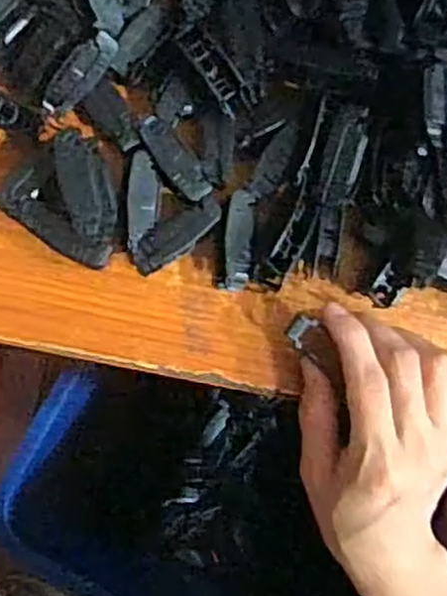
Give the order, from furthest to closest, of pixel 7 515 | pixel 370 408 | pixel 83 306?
1. pixel 7 515
2. pixel 83 306
3. pixel 370 408

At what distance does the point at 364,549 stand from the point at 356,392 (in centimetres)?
8.0

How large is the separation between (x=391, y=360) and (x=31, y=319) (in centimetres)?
17.2

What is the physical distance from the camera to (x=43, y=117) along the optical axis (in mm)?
368

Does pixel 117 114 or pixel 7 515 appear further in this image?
pixel 7 515

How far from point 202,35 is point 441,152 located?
130mm

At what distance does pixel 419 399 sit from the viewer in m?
0.340

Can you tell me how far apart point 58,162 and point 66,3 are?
3.15 inches

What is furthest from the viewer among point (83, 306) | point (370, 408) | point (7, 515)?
point (7, 515)

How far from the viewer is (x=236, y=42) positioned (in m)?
0.369

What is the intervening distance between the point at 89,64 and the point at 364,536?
0.846 ft

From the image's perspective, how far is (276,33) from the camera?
0.366 m

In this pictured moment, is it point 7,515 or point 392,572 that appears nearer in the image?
point 392,572

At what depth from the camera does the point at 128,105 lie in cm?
37.2

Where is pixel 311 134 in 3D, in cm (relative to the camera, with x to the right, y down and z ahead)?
(4.2, -7.9, 36.3)

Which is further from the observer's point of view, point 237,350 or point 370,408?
point 237,350

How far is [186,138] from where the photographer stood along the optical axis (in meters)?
0.372

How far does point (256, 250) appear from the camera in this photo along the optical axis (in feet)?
1.204

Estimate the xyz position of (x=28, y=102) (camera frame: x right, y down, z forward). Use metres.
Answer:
(-0.097, -0.097, 0.367)

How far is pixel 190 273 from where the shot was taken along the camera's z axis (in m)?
0.377

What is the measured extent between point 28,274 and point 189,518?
0.531 metres

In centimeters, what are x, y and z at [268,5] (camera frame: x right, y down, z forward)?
(2.2, -14.4, 36.7)

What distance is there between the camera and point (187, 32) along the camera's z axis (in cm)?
37.1
